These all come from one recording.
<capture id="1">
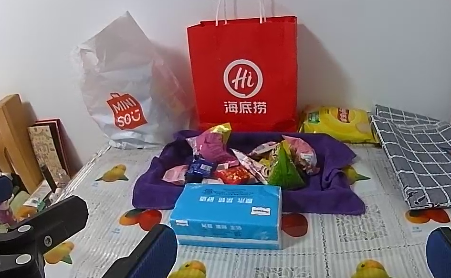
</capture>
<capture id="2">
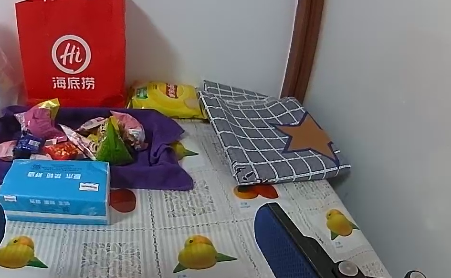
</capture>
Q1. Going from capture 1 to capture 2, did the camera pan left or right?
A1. Right

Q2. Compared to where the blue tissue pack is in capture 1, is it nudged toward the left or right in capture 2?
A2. Left

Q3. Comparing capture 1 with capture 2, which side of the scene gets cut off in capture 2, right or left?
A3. Left

